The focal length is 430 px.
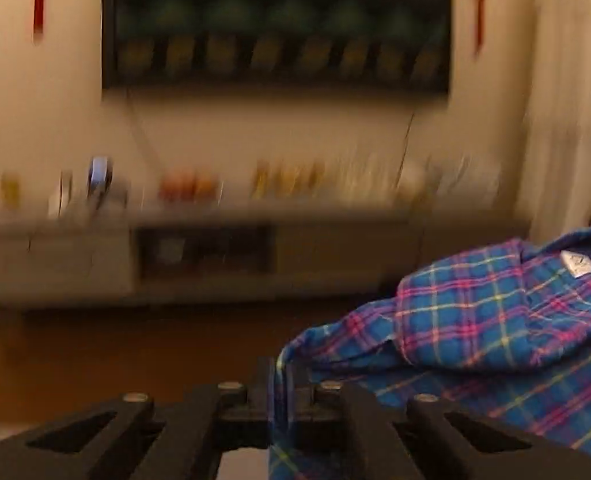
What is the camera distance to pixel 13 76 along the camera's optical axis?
155.7 centimetres

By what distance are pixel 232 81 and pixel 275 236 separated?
66.3 centimetres

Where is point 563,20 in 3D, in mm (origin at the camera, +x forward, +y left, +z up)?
(1576, -1275, 1066)

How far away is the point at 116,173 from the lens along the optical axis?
5.977ft

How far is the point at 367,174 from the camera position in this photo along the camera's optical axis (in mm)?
1945

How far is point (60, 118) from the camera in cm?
168.0

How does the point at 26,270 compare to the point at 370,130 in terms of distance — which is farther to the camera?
the point at 370,130

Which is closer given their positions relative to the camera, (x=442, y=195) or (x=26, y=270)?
(x=26, y=270)

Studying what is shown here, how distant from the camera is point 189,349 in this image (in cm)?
164.1

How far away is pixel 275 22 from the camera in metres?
1.62

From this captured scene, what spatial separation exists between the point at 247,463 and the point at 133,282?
4.212ft

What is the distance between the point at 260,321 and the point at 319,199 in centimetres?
59.3

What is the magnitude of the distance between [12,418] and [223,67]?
5.142ft

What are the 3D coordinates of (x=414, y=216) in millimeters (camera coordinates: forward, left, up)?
(1818, -511, 103)

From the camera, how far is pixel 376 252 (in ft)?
5.81

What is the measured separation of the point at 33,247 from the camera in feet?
4.96
